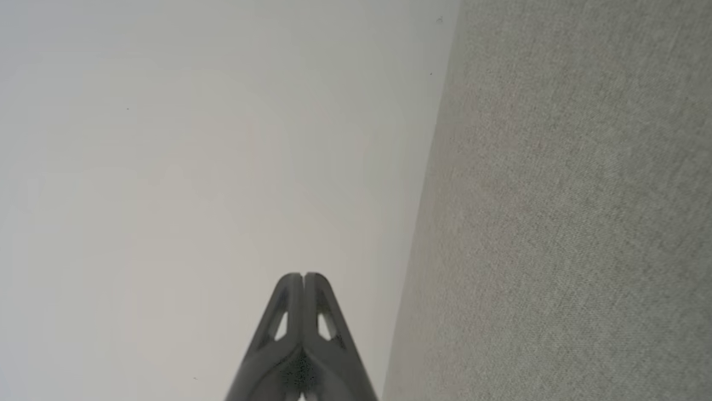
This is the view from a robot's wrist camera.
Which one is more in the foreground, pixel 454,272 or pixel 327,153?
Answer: pixel 454,272
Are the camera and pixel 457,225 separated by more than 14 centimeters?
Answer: yes
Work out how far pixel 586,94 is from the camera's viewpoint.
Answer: roughly 19.4 centimeters
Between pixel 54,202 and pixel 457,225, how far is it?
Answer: roughly 57.6 centimeters
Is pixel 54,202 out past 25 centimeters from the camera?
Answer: yes
